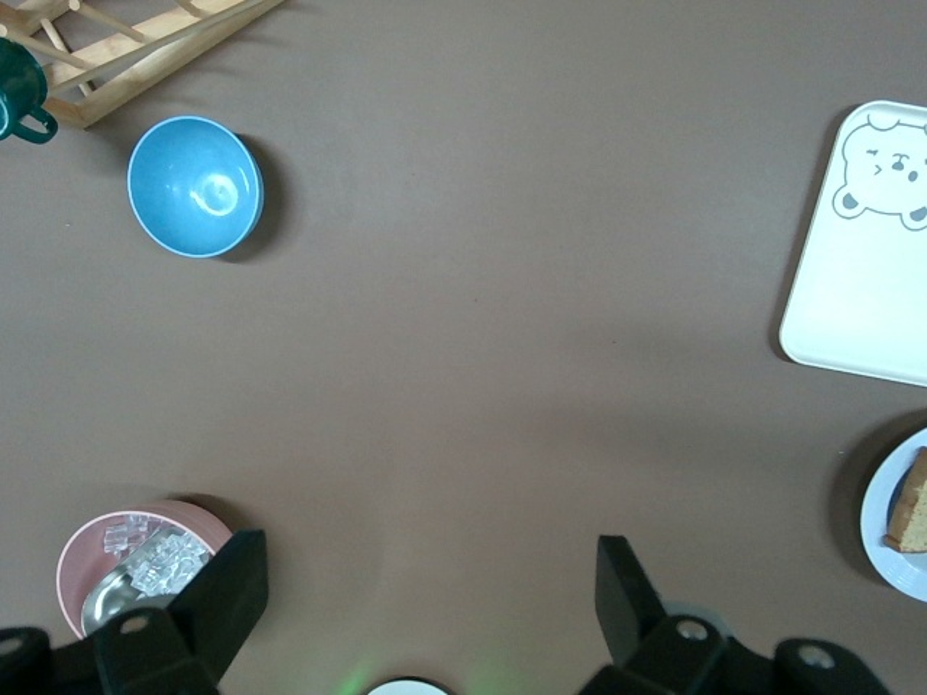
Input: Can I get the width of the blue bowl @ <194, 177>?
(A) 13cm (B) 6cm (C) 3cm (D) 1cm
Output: A
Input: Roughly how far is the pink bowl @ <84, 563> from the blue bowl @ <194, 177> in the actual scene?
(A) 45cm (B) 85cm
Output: A
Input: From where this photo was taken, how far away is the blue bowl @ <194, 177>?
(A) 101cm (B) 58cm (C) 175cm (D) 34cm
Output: B
